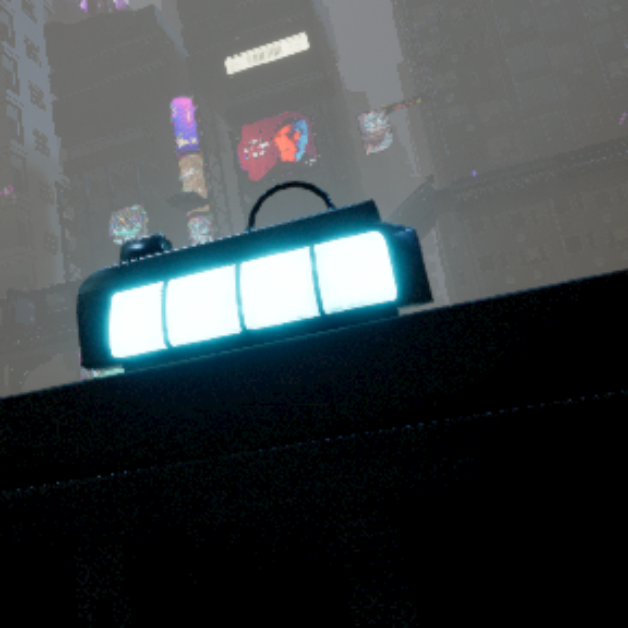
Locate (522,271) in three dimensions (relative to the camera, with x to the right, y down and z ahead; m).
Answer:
(15.19, -3.33, 53.99)

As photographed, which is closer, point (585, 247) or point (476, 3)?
point (585, 247)

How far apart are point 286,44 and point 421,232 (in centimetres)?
2268

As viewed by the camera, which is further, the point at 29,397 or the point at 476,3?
the point at 476,3

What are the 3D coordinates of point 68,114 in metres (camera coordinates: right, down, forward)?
(-23.61, -19.14, 63.46)

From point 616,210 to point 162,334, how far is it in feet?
183

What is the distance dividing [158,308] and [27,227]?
75232 millimetres

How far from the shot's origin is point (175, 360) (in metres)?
2.56

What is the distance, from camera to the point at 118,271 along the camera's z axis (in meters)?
2.64

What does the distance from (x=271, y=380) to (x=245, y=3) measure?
6699 cm

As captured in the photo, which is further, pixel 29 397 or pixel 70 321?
pixel 70 321

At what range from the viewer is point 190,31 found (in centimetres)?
6178

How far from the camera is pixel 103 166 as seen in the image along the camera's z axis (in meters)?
63.4

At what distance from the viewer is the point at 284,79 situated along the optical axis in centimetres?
6060

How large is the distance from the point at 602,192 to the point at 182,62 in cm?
4072

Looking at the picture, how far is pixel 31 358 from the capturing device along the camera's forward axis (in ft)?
175

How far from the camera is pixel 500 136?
55.6m

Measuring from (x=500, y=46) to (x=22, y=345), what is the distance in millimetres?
43183

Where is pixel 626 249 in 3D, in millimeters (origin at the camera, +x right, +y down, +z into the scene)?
(22087, -4793, 52735)

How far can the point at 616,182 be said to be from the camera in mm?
47064

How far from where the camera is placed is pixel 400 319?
2.39 metres

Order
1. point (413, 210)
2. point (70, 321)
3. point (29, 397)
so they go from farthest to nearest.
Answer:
point (70, 321)
point (413, 210)
point (29, 397)

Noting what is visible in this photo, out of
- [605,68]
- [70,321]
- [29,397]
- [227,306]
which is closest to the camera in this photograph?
[227,306]
